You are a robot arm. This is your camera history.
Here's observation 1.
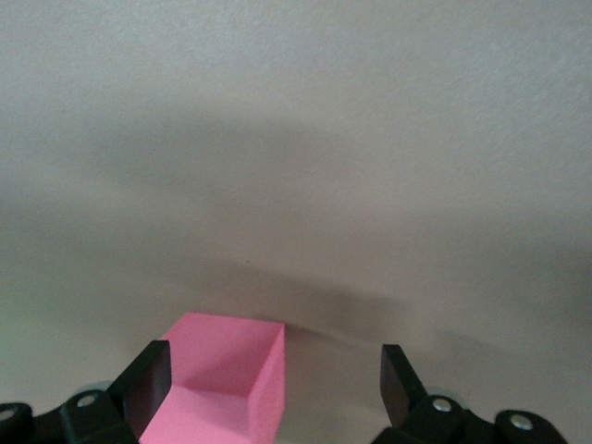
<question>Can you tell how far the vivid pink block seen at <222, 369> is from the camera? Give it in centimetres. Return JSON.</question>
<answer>{"result_cm": 16.2}</answer>
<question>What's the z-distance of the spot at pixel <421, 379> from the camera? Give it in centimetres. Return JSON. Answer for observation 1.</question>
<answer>{"result_cm": 19.2}</answer>
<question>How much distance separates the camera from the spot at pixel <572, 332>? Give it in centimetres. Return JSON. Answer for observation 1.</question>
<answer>{"result_cm": 16.8}</answer>
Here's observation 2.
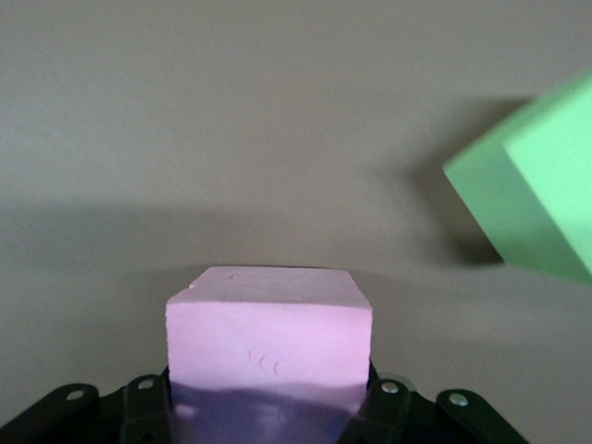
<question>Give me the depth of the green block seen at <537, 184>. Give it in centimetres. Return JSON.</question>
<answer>{"result_cm": 11.7}</answer>
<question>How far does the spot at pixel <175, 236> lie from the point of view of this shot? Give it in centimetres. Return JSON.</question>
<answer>{"result_cm": 17.7}</answer>
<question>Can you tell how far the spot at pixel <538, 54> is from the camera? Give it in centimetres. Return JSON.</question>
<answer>{"result_cm": 17.1}</answer>
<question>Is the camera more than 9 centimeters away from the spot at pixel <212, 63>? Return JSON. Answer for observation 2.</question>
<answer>{"result": true}</answer>
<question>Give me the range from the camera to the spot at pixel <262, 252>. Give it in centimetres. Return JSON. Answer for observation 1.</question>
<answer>{"result_cm": 18.8}</answer>
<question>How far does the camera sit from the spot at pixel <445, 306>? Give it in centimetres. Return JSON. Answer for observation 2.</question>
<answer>{"result_cm": 17.9}</answer>
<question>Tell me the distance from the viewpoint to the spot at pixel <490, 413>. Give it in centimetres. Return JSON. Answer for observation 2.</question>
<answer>{"result_cm": 10.0}</answer>
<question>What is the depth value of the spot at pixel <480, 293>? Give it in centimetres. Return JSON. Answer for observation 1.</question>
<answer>{"result_cm": 17.2}</answer>
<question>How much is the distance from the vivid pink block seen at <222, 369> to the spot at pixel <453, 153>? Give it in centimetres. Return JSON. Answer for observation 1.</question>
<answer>{"result_cm": 14.1}</answer>
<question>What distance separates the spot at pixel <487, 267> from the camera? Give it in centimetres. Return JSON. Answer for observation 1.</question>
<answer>{"result_cm": 16.8}</answer>
